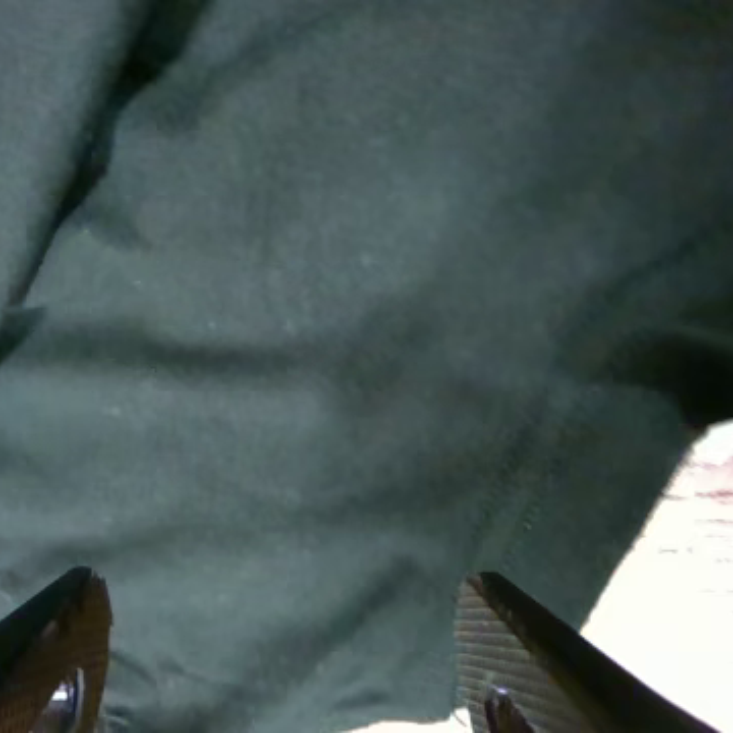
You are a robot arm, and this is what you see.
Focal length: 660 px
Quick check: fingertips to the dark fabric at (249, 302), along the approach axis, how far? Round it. around 7 cm
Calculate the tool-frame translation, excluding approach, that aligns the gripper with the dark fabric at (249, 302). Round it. left: 1 cm, up: 2 cm
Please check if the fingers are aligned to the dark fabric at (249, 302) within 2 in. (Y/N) Y
